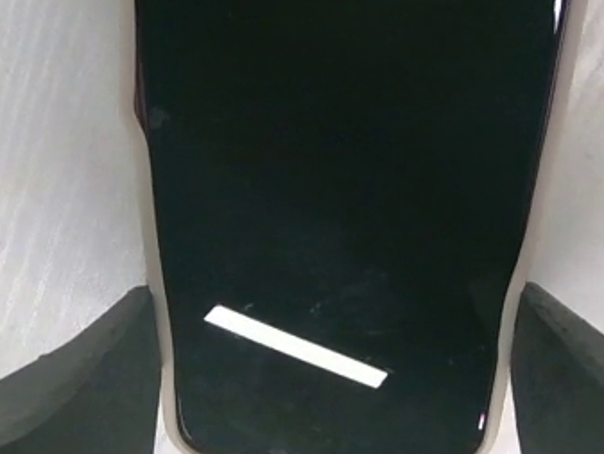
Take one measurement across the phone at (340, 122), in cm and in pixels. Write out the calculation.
Real size ≈ 7.6 cm
Edge pixels: (142, 122), (547, 122)
Apparent size = 547 − 142 = 405 px
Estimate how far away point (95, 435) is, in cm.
9.6
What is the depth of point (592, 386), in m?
0.092
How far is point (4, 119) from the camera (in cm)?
13.4
